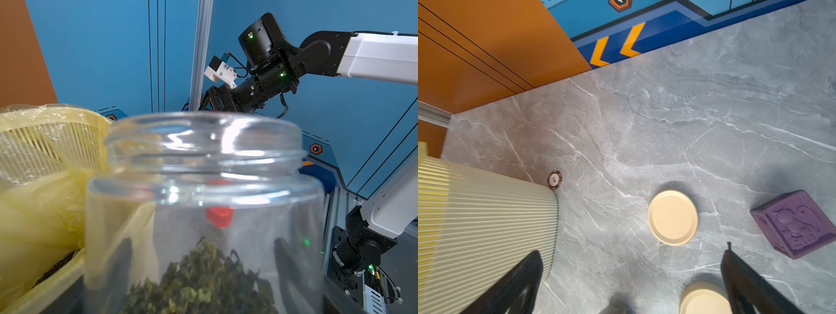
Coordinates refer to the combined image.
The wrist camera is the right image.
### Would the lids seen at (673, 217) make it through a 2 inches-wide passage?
No.

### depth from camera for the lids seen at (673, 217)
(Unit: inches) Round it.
11

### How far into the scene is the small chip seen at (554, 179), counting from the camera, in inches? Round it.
16

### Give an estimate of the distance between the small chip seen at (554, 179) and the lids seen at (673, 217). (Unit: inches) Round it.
11

